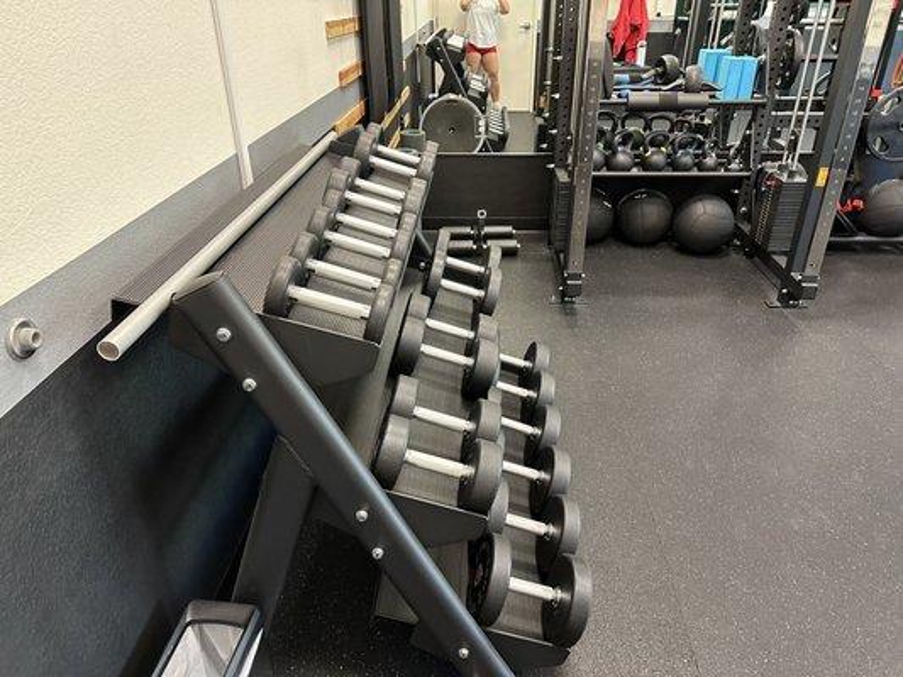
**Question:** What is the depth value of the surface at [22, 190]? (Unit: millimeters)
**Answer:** 1278

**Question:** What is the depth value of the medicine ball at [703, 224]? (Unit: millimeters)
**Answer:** 4009

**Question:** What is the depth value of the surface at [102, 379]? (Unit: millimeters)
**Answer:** 1457

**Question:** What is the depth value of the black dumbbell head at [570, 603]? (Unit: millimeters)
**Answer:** 1667

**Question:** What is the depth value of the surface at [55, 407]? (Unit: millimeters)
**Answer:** 1342

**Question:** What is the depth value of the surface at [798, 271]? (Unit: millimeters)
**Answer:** 3451

